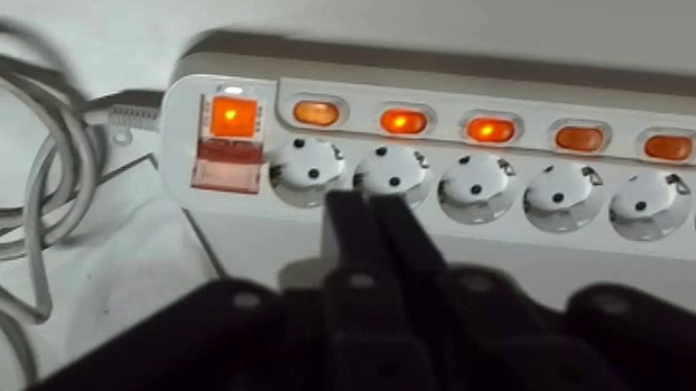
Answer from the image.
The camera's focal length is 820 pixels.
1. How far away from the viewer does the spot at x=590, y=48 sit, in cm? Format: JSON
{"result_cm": 43.6}
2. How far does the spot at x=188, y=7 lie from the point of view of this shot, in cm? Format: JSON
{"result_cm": 40.7}
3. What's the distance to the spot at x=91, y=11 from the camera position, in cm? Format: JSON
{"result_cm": 40.4}
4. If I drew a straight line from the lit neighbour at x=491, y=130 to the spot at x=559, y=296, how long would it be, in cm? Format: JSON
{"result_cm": 14.0}
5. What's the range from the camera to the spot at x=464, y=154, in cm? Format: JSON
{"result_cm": 41.5}
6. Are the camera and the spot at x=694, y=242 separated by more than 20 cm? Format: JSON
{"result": true}
